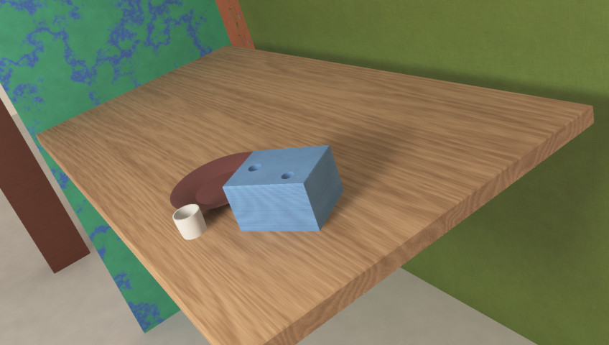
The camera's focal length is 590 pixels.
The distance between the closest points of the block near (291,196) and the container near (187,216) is 2.3 in.
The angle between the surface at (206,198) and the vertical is 90 deg.
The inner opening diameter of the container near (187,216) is 1.4 in.
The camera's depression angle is 27 deg.
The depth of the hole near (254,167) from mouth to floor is 0.3 in.
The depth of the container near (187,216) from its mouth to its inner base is 1.2 in.
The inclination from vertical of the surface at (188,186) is 70 deg.
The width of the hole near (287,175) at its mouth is 0.7 in.
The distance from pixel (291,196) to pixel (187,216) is 7.5 in.
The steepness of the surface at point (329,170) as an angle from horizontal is 90 deg.
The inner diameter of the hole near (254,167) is 0.7 in.
